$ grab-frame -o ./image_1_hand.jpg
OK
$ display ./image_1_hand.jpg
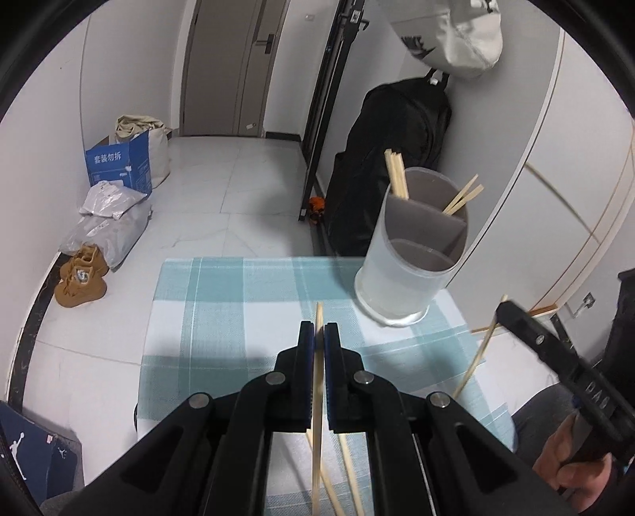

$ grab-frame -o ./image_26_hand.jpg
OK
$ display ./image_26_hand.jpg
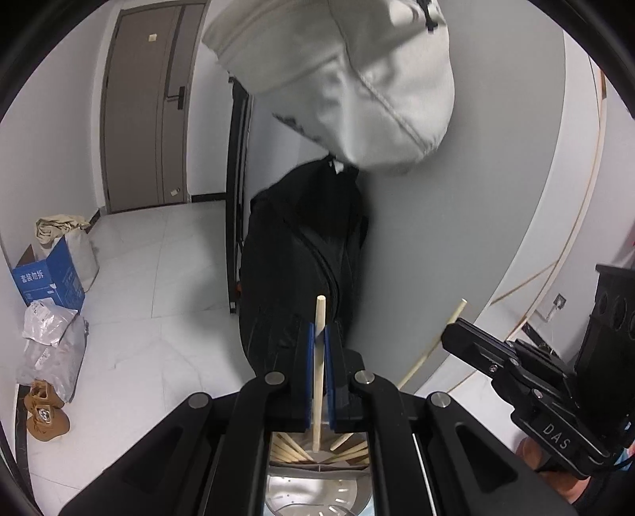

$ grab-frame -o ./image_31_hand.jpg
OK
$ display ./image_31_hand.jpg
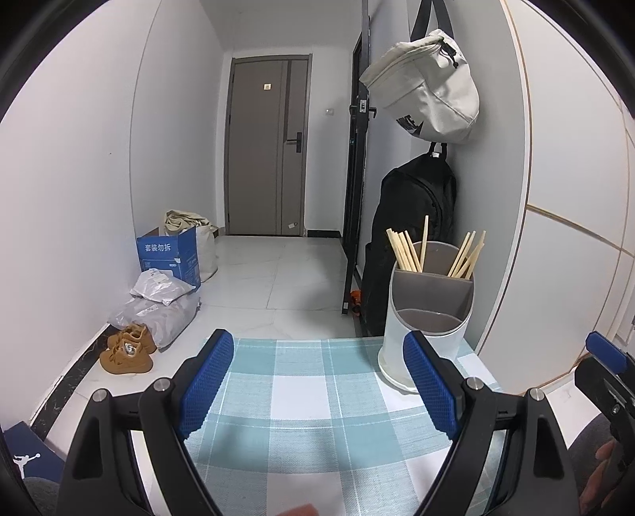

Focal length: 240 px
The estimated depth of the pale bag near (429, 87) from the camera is 32.7 cm.
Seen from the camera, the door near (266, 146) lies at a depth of 219.5 cm.
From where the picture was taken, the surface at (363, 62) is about 137.7 cm away.
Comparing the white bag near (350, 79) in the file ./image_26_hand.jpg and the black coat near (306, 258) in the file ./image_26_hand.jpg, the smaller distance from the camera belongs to the white bag.
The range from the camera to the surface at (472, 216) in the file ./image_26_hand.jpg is 21.0 cm.
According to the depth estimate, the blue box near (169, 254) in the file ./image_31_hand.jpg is 109.5 cm from the camera.
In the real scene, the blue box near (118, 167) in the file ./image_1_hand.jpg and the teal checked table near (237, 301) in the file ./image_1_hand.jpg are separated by 107.6 cm, point to point.
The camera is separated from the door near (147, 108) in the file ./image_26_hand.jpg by 131.1 cm.
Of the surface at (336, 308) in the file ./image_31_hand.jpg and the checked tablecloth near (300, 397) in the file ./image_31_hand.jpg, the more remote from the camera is the surface at (336, 308) in the file ./image_31_hand.jpg.
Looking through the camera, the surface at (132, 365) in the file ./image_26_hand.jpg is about 70.3 cm away.
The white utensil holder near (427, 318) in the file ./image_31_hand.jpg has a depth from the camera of 26.5 cm.
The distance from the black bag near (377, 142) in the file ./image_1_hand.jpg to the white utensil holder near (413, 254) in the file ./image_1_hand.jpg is 30.8 cm.
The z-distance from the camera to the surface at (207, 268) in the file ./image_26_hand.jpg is 126.7 cm.
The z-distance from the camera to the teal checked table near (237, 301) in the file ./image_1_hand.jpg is 29.0 cm.
